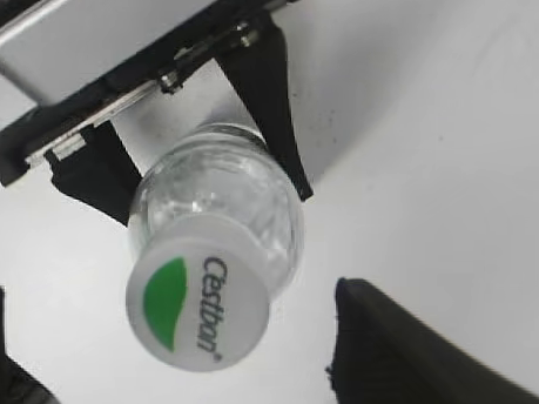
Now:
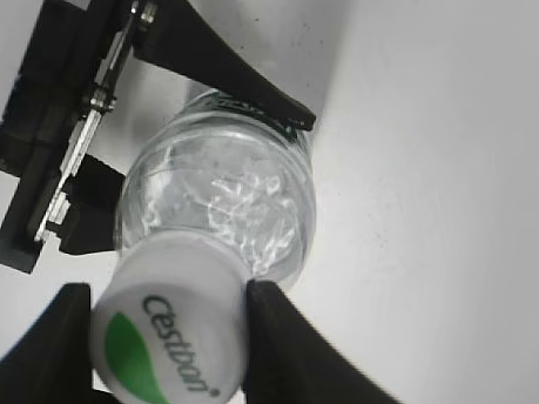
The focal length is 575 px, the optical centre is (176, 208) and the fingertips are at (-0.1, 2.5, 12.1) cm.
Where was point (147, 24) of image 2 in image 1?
[241, 45]
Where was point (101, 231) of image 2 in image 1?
[103, 186]
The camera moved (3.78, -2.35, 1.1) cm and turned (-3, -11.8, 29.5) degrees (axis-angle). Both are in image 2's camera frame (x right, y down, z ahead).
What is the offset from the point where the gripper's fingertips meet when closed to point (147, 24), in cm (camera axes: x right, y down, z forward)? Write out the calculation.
Same point in image 1: (241, 45)
Lens distortion: small
Without the rotation = (241, 45) rotated by (3, 11.8, -29.5) degrees = (259, -34)
Disparity in x = 259 − 147 = 112 px
Pixels from centre = 259 − 176 = 83 px
Depth = (focal length × move right − pixels from centre × move ahead) ÷ disparity = (575 × 3.78 − 83 × 1.1) ÷ 112 = (2173.5 − 91.3) ÷ 112 = 2082.2 ÷ 112 = 18.6 cm
Right of the camera = (x − centre x) × depth ÷ focal length = (147 − 176) × 18.6 ÷ 575 = -0.9 cm
Down from the camera = (y − centre y) × depth ÷ focal length = (24 − 208) × 18.6 ÷ 575 = -6.0 cm
From the fingertips = (right, down, depth) − fingertips = (-0.9, -6.0, 18.6) − (-0.1, 2.5, 12.1) = (-0.8, -8.5, 6.5) cm
If I closed now, would that point be between the fingertips? no
